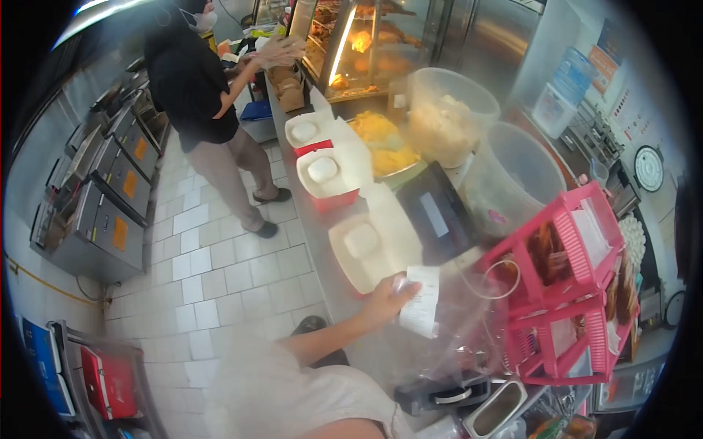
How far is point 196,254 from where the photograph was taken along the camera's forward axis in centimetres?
132.2

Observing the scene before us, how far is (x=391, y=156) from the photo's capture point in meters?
0.635

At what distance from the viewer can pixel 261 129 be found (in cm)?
186.5

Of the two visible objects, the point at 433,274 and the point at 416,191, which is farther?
the point at 416,191

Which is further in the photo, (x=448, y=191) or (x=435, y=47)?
(x=435, y=47)

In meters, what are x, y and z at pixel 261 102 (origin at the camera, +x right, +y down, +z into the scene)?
(-0.840, -1.208, 1.843)

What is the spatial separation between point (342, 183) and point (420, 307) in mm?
425

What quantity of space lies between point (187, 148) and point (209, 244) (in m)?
0.924

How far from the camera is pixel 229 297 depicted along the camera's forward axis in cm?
122.6

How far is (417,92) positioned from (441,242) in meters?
0.482

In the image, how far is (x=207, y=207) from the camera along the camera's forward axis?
1.599 meters

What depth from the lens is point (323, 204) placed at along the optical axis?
0.631 meters

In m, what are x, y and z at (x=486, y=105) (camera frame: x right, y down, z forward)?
(0.487, -0.426, 0.595)

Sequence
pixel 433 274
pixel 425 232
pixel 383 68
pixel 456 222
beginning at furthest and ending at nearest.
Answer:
pixel 383 68
pixel 425 232
pixel 456 222
pixel 433 274

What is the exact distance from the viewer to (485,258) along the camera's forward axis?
49.6cm

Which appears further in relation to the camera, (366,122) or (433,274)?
(366,122)

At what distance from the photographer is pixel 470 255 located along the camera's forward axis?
557mm

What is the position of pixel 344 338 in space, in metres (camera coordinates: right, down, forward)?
(-0.004, 0.186, 0.343)

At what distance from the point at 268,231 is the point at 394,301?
125.0 centimetres

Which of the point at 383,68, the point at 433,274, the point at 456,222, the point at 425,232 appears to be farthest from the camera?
the point at 383,68

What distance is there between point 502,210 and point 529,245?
0.175 metres

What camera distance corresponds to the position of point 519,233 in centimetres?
36.5

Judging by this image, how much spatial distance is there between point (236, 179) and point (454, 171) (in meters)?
0.922
